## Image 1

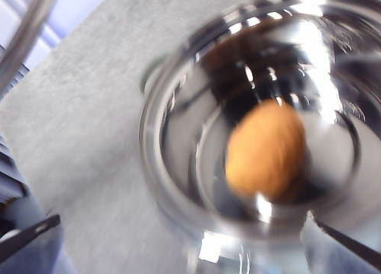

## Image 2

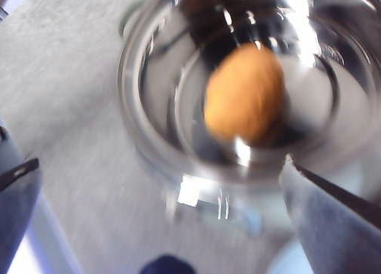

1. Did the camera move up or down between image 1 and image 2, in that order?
down
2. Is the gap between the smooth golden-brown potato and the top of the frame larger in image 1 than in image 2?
yes
